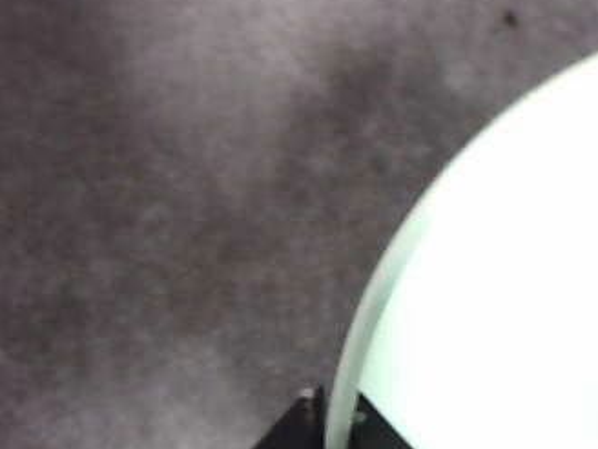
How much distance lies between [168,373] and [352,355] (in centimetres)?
6.2

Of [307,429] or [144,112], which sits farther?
[144,112]

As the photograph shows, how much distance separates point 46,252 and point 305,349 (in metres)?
0.054

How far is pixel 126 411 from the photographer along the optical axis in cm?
15.8

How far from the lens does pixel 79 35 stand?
0.163 metres

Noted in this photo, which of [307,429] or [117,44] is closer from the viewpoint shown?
[307,429]

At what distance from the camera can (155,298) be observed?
6.35 inches

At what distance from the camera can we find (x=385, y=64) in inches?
7.01

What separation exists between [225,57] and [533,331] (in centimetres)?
8.2

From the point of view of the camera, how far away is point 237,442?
0.533ft

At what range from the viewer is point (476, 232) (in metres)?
0.141

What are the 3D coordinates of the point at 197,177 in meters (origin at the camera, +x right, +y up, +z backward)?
(-0.020, 0.009, -0.166)

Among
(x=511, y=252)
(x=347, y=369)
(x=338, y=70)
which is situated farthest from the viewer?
(x=338, y=70)

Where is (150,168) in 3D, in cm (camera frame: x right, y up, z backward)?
(-2.9, 1.1, -16.4)

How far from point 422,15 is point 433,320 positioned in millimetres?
74

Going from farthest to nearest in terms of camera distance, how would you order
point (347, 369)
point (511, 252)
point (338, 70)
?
1. point (338, 70)
2. point (511, 252)
3. point (347, 369)

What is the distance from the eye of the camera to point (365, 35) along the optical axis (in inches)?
7.00

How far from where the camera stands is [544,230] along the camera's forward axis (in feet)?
0.487

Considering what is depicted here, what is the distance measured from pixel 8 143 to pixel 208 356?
0.055 metres

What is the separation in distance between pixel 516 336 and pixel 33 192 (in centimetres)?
9.5

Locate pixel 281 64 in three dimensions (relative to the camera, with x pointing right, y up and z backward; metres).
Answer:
(-0.004, 0.033, -0.172)

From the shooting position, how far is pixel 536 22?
0.618 ft

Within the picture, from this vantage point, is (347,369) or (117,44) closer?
(347,369)
